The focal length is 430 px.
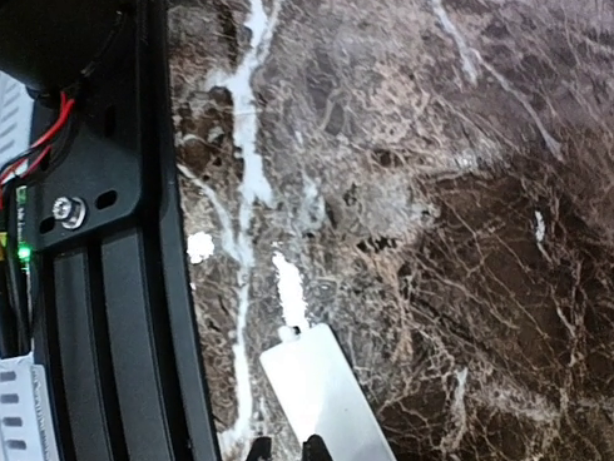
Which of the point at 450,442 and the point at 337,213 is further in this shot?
the point at 337,213

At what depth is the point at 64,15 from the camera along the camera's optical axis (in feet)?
0.45

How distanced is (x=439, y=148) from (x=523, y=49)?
49 mm

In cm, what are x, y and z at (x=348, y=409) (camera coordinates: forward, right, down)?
(11.7, 1.3, 5.2)

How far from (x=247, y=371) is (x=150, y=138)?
9.4 cm

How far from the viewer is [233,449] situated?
12.4 centimetres

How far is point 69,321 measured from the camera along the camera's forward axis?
0.15 m

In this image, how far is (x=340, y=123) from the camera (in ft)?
0.46

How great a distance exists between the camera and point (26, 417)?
148 millimetres

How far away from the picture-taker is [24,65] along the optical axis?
0.14 meters

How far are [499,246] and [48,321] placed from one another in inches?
6.93

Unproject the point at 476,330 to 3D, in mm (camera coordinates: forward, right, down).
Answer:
(113, 48, 28)

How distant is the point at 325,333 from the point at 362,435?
0.03 metres

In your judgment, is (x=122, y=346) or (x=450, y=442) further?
(x=122, y=346)

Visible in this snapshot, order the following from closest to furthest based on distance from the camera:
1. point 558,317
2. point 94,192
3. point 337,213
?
point 558,317, point 337,213, point 94,192

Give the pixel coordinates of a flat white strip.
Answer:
(336, 416)

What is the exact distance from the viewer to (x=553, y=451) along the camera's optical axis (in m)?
0.10

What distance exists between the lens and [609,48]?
11.6cm
